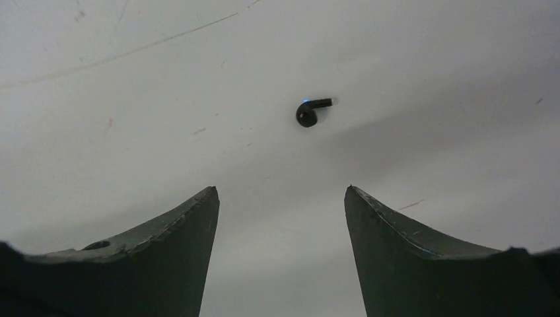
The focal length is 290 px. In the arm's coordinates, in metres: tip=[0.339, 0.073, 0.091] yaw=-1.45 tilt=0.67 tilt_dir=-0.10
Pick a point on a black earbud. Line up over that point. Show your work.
Black earbud: at (306, 115)
Where the gripper would land: (265, 158)
Offset right in the picture ~ 0.030 m
Offset up in the picture ~ 0.034 m
Picture right, in the arm's axes = (cos(yaw), sin(yaw)) = (cos(-1.45), sin(-1.45)) = (0.121, -0.993)
Picture up, in the arm's axes = (-sin(yaw), cos(yaw)) = (0.993, 0.121)
Move = offset right * picture right + offset up * picture up = 0.030 * (0.121, -0.993) + 0.034 * (0.993, 0.121) = (0.037, -0.026) m
New position = tip + move = (0.339, 0.073) + (0.037, -0.026) = (0.376, 0.047) m
Distance to move = sqrt(0.037**2 + (-0.026)**2) = 0.045 m
Lined up before moving (within 0.02 m)? 0.045 >= 0.02, so no
